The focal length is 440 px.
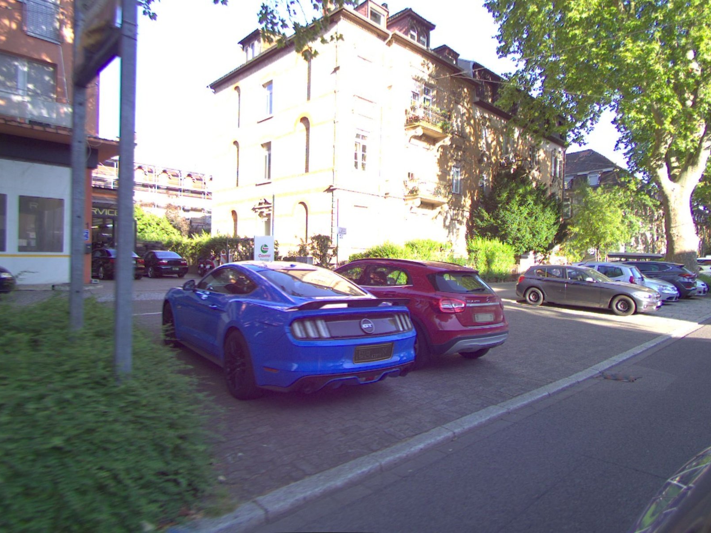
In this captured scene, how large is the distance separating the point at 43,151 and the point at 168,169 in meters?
40.5

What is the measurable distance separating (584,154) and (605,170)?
19.3 ft

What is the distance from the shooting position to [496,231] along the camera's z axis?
2904cm

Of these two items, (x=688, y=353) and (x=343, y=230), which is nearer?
(x=688, y=353)

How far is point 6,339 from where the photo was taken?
3.93m

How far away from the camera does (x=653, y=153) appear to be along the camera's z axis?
2413cm

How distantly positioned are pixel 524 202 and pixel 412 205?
8.10 meters

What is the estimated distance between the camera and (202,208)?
53.4 metres

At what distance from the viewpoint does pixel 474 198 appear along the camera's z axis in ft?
103

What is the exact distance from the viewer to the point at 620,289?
1414 centimetres

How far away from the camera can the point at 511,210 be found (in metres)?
28.2

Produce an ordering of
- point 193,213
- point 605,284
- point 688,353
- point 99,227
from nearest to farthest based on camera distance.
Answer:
point 688,353
point 605,284
point 99,227
point 193,213

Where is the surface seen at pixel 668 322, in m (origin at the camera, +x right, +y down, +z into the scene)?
(8.32, 1.43, 12.37)

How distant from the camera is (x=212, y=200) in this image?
102ft

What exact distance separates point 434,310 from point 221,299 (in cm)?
275

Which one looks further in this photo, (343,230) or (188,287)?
(343,230)

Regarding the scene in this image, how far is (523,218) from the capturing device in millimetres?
27982

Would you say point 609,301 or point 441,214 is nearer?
point 609,301

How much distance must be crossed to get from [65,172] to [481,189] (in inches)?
959

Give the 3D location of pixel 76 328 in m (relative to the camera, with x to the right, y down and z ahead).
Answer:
(-2.28, 0.49, 3.47)

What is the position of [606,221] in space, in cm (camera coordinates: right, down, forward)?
(2214, -388, 4064)

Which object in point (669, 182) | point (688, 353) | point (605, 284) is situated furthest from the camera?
point (669, 182)

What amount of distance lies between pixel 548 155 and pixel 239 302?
4067cm
